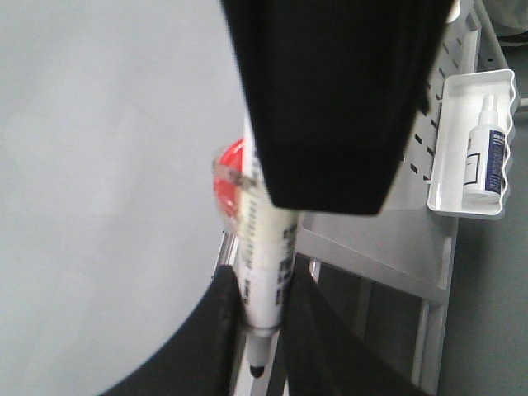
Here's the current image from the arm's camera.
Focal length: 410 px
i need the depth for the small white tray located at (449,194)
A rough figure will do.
~0.52 m.
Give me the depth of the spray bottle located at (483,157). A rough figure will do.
~0.49 m.
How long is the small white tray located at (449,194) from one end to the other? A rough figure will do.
~0.19 m.
